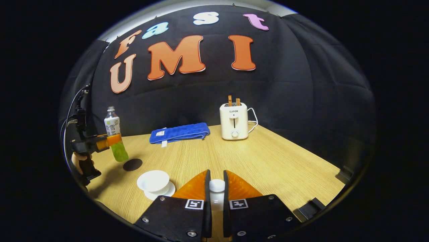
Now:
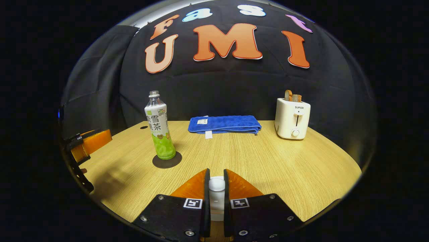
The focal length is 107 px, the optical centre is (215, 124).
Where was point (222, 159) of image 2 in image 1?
[169, 162]
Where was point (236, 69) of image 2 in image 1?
[184, 83]
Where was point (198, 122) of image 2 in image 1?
[157, 134]
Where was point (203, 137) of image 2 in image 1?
[160, 146]
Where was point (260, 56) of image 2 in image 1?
[203, 68]
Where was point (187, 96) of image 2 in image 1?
[146, 112]
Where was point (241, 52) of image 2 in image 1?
[186, 67]
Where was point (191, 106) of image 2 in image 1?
[151, 120]
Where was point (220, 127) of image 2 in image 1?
[173, 136]
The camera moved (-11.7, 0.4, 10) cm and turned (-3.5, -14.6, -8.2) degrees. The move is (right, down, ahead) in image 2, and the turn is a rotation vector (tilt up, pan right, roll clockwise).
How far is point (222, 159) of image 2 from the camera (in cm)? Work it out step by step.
Match in image 1: (169, 162)
Lens distortion: too large to triangulate
Depth by eye ≈ 30.0 cm
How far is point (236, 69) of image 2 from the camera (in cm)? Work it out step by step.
Match in image 1: (184, 83)
Lens distortion: too large to triangulate
Depth by eye ≈ 52.6 cm
